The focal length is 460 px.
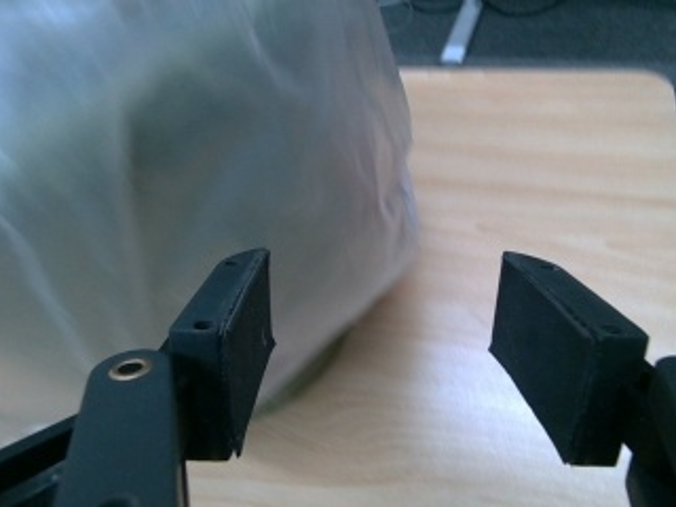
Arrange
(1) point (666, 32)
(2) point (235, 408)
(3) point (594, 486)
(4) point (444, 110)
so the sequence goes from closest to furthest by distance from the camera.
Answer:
(2) point (235, 408), (3) point (594, 486), (4) point (444, 110), (1) point (666, 32)

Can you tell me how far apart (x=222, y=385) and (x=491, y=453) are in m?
0.192

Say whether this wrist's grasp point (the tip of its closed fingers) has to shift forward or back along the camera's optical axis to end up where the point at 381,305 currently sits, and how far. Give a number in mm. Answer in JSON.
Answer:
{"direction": "forward", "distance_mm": 166}

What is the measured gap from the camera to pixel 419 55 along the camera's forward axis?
5.076ft

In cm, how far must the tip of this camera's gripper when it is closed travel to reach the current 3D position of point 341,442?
15.4

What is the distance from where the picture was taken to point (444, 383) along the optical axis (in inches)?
9.59

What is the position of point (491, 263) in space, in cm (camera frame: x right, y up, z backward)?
(9.4, -0.6, -27.9)

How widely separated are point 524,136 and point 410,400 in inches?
8.36

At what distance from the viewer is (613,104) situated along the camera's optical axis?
336 millimetres

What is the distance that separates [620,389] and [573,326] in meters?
0.011

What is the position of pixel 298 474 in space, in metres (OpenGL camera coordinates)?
(-0.020, -0.112, -0.232)

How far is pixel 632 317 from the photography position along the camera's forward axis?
243 mm

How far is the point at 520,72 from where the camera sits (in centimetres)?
37.8

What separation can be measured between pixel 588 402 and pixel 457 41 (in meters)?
1.635

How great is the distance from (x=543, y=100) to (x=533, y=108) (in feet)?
0.041

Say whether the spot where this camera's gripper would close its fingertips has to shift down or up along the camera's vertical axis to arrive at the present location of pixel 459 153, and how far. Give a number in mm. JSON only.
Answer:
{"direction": "up", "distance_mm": 81}

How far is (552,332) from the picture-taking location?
7.8 cm

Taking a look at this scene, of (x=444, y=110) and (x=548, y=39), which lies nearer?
(x=444, y=110)

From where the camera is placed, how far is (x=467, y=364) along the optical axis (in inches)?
9.71

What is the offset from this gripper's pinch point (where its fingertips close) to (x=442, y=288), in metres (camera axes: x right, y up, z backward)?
(0.053, -0.015, -0.164)

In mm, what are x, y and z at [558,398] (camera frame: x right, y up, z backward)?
(37, -24, -77)

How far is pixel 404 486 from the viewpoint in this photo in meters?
0.219

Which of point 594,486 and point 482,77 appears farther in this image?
point 482,77

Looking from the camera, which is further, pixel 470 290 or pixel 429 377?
pixel 470 290

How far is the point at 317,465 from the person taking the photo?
233 mm

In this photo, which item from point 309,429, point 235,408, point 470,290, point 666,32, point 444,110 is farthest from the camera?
point 666,32
